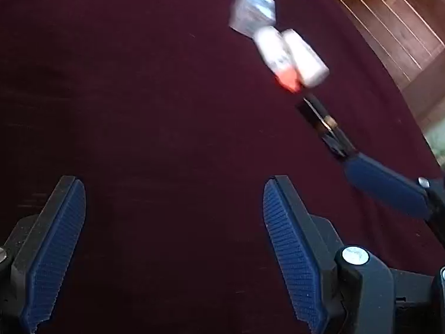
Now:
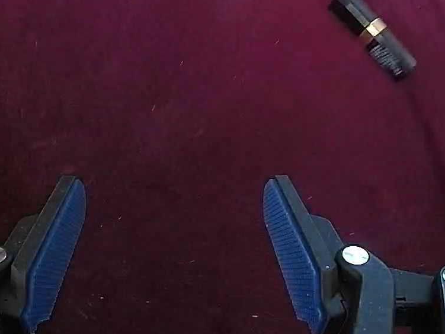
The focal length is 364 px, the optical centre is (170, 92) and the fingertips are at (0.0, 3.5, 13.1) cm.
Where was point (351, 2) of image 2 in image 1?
[314, 103]
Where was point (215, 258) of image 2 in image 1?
[219, 273]
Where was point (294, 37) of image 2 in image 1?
[271, 127]
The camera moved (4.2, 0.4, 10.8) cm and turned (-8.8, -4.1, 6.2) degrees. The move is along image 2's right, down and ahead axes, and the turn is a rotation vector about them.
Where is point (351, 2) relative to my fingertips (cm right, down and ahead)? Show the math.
In image 1: (314, 103)
Lens distortion: too large to triangulate
Depth ≈ 22.3 cm
Right of the camera ≈ 12.5 cm
Down from the camera ≈ -6.2 cm
Offset = (right, down, depth) - fingertips = (12.5, -6.2, 22.3) - (0.0, 3.5, 13.1) = (12.5, -9.7, 9.2) cm
Between the fingers? no
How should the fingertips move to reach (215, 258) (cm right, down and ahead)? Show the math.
In image 1: (219, 273)
Lens distortion: too large to triangulate
Depth ≈ 13.6 cm
Right of the camera ≈ 1.8 cm
Down from the camera ≈ 6.8 cm
Offset = (right, down, depth) - fingertips = (1.8, 6.8, 13.6) - (0.0, 3.5, 13.1) = (1.8, 3.3, 0.5) cm
Between the fingers? no
